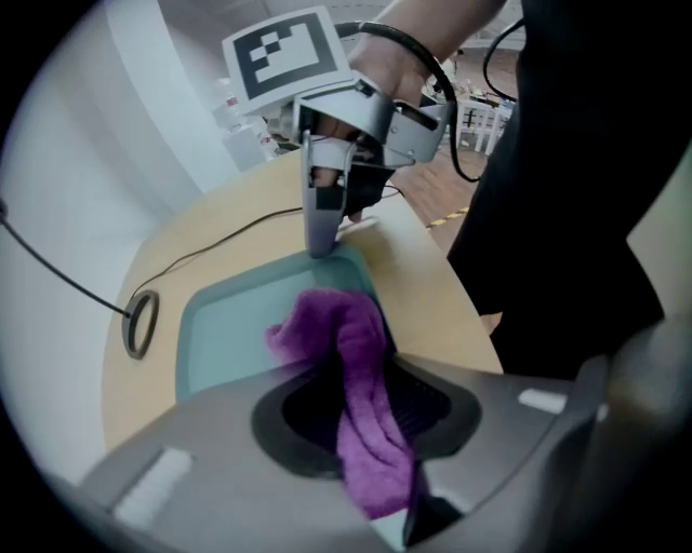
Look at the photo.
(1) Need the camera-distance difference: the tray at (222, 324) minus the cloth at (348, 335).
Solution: Approx. 0.043 m.
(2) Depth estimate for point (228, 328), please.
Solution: Approx. 0.147 m.
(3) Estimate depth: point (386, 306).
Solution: Approx. 0.135 m.
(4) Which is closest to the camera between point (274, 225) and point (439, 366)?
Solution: Point (439, 366).
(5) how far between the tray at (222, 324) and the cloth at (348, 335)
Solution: Approx. 0.149 m.
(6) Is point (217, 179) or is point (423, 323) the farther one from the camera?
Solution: Point (217, 179).
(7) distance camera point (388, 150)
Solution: Approx. 0.095 m.
